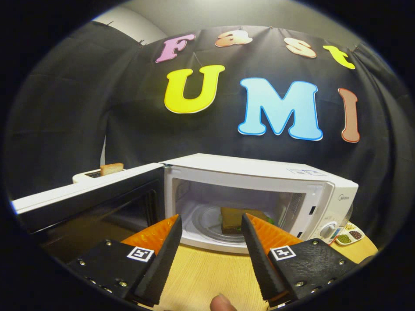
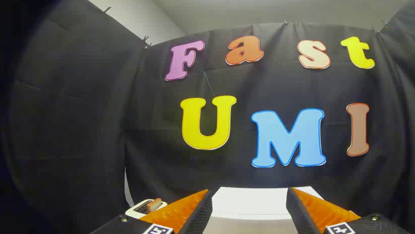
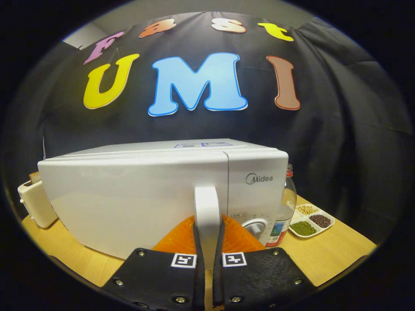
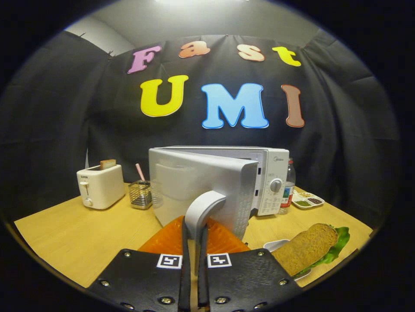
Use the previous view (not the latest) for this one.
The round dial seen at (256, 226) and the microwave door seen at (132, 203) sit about 5.7 in from each other.
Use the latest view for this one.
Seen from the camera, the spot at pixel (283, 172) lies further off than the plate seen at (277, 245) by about 5.4 in.
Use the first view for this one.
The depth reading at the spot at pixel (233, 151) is 22.3 in.
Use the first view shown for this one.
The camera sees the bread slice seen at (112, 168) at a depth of 15.9 in.
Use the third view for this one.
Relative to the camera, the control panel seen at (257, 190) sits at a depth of 5.4 in.
